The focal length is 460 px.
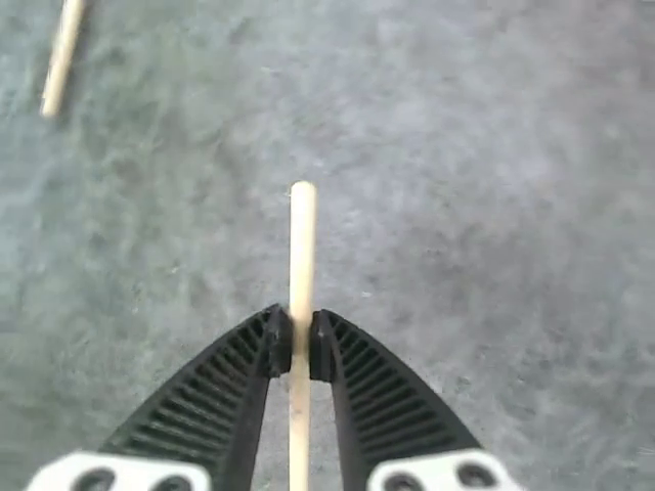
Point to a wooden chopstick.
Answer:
[302,247]

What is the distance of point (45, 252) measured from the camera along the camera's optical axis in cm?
19.6

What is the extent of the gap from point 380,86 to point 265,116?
4.9 cm

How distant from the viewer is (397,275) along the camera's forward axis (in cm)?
18.9

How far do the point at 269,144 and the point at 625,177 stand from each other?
144 mm

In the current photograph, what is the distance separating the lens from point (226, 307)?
192mm

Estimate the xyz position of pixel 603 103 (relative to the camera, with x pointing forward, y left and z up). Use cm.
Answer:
(18.6, -10.7, 5.7)

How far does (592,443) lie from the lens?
0.184 m

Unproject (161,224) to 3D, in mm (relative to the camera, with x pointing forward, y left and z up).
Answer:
(194, 74, 9)

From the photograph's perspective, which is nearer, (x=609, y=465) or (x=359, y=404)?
(x=359, y=404)

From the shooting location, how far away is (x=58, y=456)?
0.642ft

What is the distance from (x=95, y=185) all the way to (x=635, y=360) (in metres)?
0.231

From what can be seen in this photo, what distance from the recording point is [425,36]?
189mm

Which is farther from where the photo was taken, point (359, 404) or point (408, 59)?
point (408, 59)

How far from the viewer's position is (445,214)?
18.8cm

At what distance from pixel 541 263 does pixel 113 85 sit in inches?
7.56

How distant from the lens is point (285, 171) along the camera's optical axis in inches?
7.56
